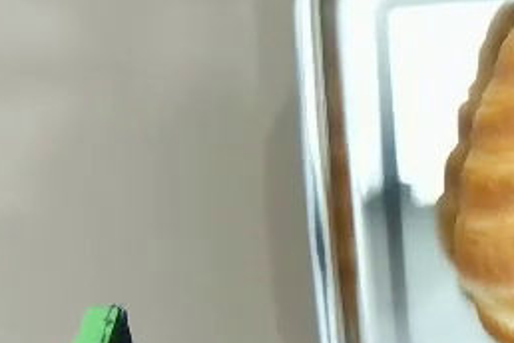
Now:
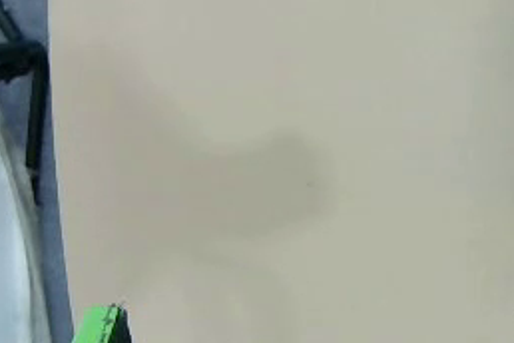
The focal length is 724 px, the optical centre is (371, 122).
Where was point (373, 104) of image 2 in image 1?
[34, 256]
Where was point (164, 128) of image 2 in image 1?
out of view
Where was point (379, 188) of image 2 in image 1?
out of view
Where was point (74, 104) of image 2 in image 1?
out of view
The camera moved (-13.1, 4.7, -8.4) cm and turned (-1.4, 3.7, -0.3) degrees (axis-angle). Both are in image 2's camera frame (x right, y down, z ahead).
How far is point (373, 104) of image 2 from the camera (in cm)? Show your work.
Match in image 1: (34, 256)
Lens distortion: too large to triangulate
Depth by eye ~ 30.5 cm
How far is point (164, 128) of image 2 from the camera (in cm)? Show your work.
Match in image 1: out of view, so can't triangulate
Depth by eye ~ 29.3 cm
